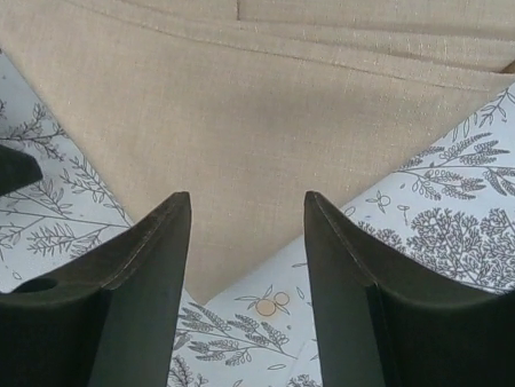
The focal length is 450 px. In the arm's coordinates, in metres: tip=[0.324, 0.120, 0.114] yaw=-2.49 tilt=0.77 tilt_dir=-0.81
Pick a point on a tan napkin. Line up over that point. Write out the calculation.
Tan napkin: at (247, 36)
Going straight down, the gripper lands at: (266, 159)
Error right in the image ≈ -0.010 m
Error up in the image ≈ 0.067 m
Image right, in the arm's axes = (cos(yaw), sin(yaw)) = (cos(-2.49), sin(-2.49)) = (-0.795, -0.606)
Image up, in the arm's axes = (-sin(yaw), cos(yaw)) = (0.606, -0.795)
Move = error right × image right + error up × image up = -0.010 × (-0.795, -0.606) + 0.067 × (0.606, -0.795) = (0.049, -0.047) m
Goal = tip + move = (0.324, 0.120) + (0.049, -0.047) = (0.373, 0.073) m
Length of the move = √(0.049² + (-0.047)²) = 0.068 m
Lined up to begin with (within 0.02 m)? 0.068 ≥ 0.02, so no
